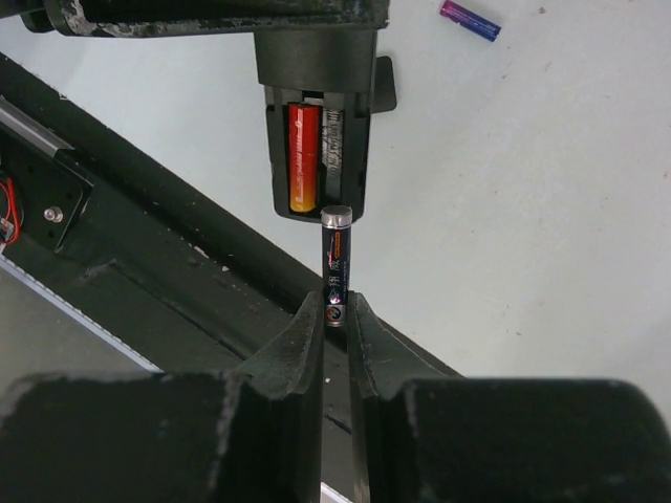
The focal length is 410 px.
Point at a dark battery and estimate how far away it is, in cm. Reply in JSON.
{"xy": [337, 217], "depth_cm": 13.1}
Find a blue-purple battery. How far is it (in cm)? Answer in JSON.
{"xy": [474, 20], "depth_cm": 27.4}
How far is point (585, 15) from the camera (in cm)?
27.3
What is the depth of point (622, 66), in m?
0.28
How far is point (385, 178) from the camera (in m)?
0.32
